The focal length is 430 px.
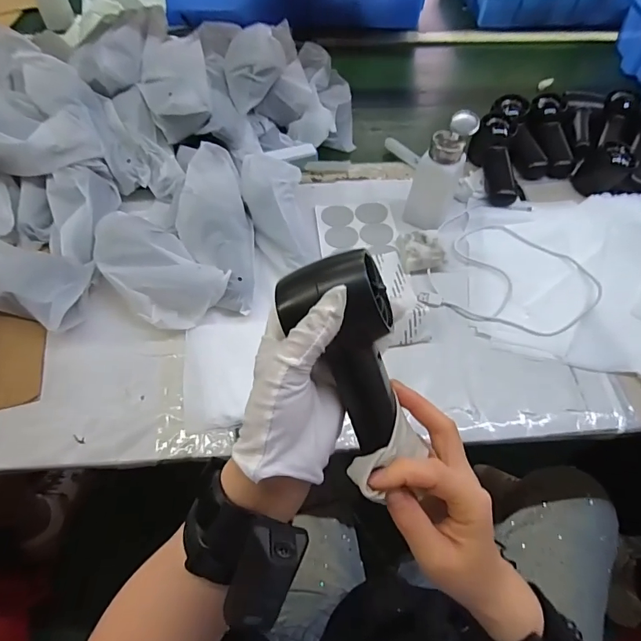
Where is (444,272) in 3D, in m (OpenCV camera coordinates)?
(0.165, -0.064, 0.566)

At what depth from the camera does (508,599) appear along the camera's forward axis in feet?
0.91

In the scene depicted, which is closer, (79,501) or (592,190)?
(592,190)

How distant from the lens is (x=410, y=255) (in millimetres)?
556

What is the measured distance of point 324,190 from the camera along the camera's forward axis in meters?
0.65

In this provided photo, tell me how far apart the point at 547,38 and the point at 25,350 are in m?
1.29

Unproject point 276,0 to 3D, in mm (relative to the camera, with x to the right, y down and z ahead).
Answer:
(-95, -697, 928)

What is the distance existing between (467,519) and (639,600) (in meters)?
1.08

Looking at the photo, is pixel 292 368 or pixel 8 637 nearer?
pixel 292 368

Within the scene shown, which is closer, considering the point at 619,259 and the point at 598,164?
the point at 619,259

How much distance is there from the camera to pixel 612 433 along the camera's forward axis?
1.519 ft

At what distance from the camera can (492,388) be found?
0.49m

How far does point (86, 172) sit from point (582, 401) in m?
0.69

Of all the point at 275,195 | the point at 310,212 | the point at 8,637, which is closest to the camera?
the point at 275,195

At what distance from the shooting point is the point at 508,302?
1.784 ft

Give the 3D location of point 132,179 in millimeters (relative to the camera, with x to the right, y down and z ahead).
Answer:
(-266, -199, 601)

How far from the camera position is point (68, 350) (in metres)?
0.50

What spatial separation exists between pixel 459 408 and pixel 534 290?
0.20m

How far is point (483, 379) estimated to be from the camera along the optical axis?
49.0cm

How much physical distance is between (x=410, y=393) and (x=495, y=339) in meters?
0.27

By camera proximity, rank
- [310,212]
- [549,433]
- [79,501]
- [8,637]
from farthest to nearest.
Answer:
1. [79,501]
2. [8,637]
3. [310,212]
4. [549,433]

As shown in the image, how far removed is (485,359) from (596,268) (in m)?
0.20

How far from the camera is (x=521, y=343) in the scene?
0.52 meters
